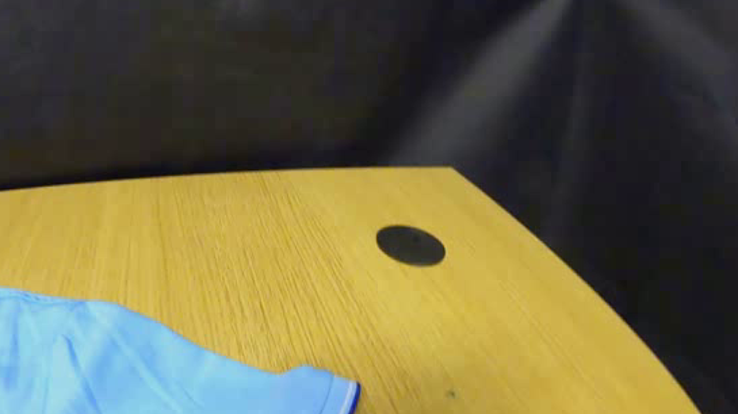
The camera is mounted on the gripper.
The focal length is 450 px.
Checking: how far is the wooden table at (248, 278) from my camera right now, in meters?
It's 0.254m away.

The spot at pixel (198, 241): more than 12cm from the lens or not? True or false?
true

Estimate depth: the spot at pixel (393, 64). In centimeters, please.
Roughly 43.7cm from the viewpoint.

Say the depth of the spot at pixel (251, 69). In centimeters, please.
About 35.8cm.

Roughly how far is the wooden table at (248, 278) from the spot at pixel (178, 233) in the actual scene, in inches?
2.7in or so.

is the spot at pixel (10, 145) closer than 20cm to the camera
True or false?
false

